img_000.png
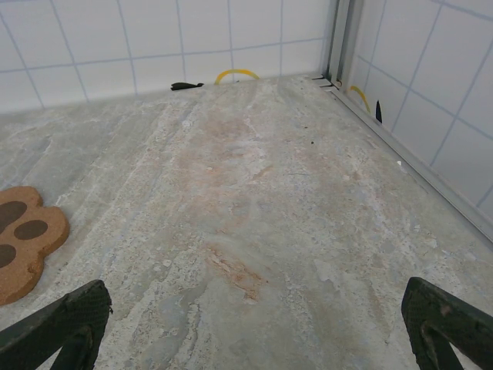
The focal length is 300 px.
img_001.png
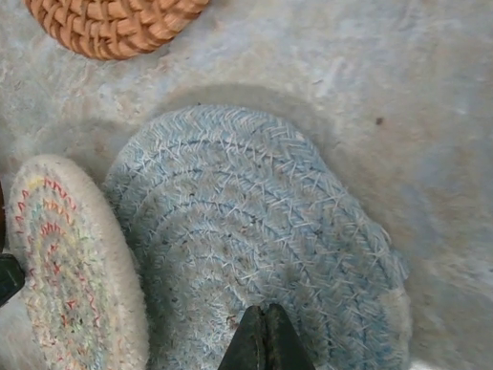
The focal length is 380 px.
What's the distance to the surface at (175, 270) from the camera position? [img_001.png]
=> The surface at (175, 270) appears at a camera distance of 11.0 cm.
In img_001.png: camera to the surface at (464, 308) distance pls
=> The surface at (464, 308) appears at a camera distance of 7.4 cm.
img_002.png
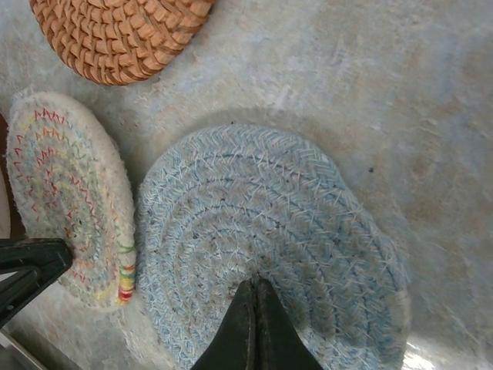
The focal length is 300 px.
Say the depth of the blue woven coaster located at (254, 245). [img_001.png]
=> From where the picture was taken, the blue woven coaster located at (254, 245) is about 9.3 cm away.
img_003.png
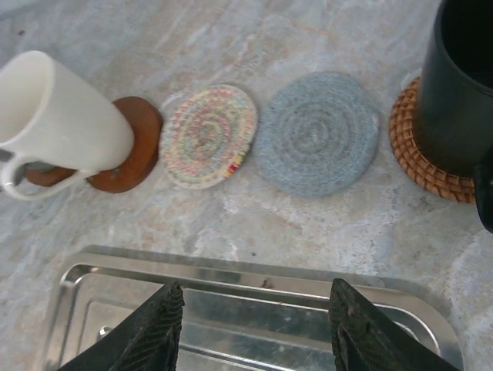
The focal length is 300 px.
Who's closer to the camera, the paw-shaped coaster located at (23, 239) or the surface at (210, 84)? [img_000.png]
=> Checking the paw-shaped coaster located at (23, 239) against the surface at (210, 84), the one with less depth is the paw-shaped coaster located at (23, 239).
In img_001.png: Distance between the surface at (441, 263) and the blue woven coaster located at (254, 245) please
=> Between the surface at (441, 263) and the blue woven coaster located at (254, 245), the distance is 4.2 cm.
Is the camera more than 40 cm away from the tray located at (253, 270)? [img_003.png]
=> no
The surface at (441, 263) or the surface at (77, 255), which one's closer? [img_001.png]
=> Of the surface at (77, 255) and the surface at (441, 263), the one in front from the camera's view is the surface at (441, 263).
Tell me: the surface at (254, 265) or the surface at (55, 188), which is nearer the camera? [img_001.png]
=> Of the surface at (254, 265) and the surface at (55, 188), the camera is closer to the surface at (254, 265).
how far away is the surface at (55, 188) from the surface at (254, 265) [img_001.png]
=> The Euclidean distance from the surface at (254, 265) to the surface at (55, 188) measures 7.7 cm.
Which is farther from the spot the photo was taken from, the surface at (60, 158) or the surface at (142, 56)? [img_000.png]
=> Of the surface at (60, 158) and the surface at (142, 56), the one farther from the camera is the surface at (142, 56).
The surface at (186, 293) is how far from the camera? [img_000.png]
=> The distance from the camera to the surface at (186, 293) comes out to 19.6 cm.
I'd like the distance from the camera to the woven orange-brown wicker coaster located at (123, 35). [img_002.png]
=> Along the camera's viewing axis, the woven orange-brown wicker coaster located at (123, 35) is 10.4 cm out.
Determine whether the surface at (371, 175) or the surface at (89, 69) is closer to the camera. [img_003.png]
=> From the camera's viewpoint, the closer of the surface at (371, 175) and the surface at (89, 69) is the surface at (371, 175).
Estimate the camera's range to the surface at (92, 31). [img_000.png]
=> The camera depth at the surface at (92, 31) is 38.9 cm.
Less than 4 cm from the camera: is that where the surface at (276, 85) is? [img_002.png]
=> no
